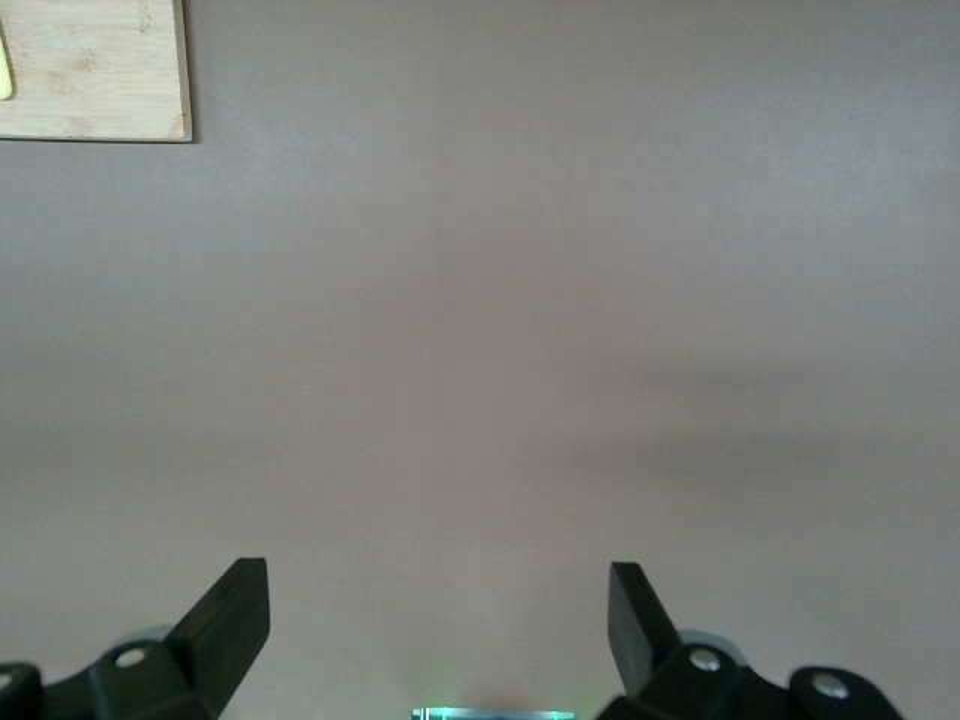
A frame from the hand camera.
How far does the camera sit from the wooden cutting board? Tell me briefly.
The camera is 514 mm from the wooden cutting board.
